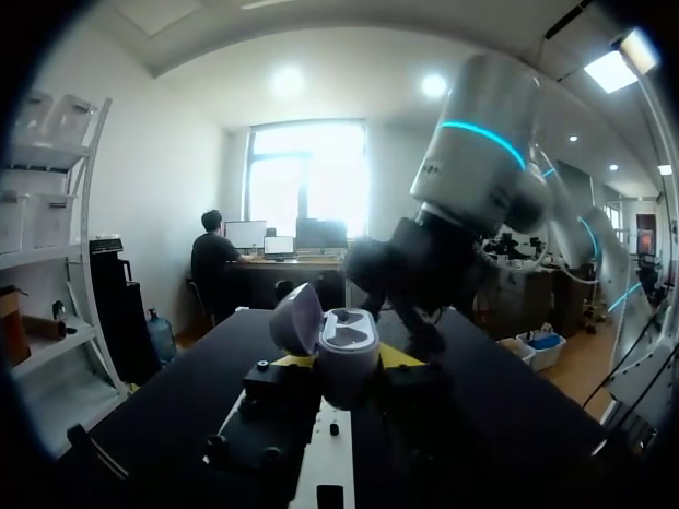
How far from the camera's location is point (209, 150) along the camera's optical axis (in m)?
2.416

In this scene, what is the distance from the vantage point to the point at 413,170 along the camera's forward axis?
2745 millimetres

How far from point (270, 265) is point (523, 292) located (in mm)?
2113

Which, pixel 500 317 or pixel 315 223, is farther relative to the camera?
pixel 315 223

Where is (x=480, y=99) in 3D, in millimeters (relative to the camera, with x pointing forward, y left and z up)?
(132, -116, 130)

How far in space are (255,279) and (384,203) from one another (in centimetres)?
177.6

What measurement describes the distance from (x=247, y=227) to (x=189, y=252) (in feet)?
2.639

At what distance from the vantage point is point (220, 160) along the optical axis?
2713 millimetres

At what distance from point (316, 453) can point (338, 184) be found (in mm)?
2908

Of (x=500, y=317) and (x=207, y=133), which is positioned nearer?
(x=500, y=317)

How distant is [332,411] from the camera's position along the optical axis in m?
0.250

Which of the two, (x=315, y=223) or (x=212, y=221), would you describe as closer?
(x=212, y=221)

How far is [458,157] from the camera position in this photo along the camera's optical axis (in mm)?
153

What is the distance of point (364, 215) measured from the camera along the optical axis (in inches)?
112.62

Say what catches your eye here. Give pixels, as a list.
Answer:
- lid (297, 318)
- pale earbud case (349, 338)

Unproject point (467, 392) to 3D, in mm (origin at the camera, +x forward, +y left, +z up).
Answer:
(260, -190, -208)

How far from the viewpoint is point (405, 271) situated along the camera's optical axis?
18.4 cm

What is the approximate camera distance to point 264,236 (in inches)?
106.98
